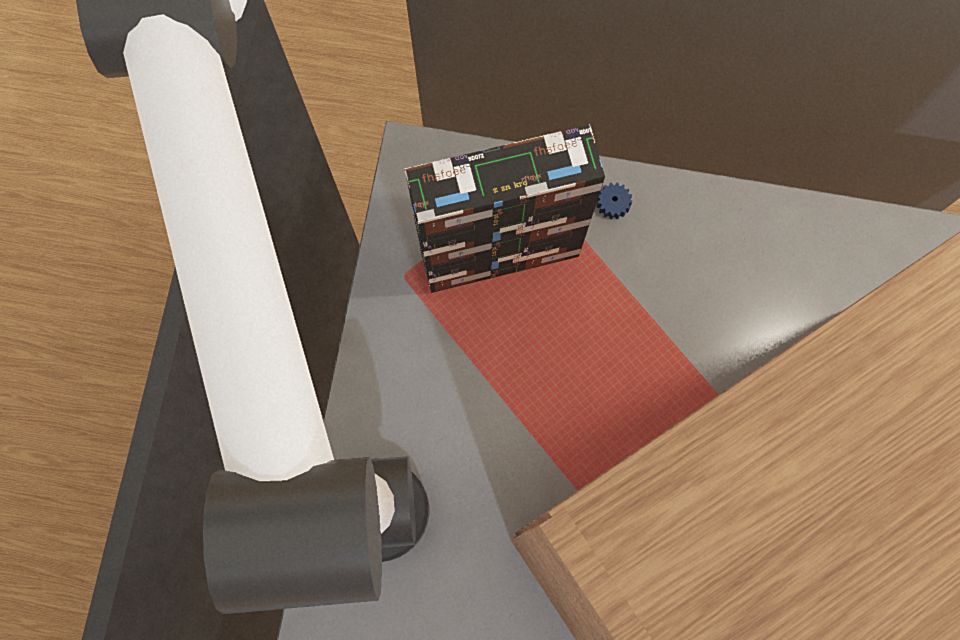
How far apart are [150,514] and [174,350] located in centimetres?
16.2

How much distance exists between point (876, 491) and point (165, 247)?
1.656 metres

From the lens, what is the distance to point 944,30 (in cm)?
122.0

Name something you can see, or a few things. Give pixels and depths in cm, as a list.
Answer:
- box (505,207): 101.4 cm

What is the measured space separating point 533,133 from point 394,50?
52.1 cm

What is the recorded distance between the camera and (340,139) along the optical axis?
206.0cm

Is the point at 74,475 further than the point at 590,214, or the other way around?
the point at 74,475

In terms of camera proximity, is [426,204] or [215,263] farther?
[426,204]

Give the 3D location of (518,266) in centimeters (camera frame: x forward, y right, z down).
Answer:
(124.2, 4.6, -6.4)

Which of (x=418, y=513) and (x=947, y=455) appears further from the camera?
(x=418, y=513)

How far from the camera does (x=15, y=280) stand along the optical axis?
6.550 feet

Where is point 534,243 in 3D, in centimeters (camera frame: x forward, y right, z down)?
(116.3, 6.1, -8.6)

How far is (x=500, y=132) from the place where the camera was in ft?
5.716

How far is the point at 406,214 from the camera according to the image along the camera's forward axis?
1.283 metres

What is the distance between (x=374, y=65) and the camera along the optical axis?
2096mm

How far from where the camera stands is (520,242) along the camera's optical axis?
3.757ft

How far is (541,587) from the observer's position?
1.181 m

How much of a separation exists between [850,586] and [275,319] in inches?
15.26
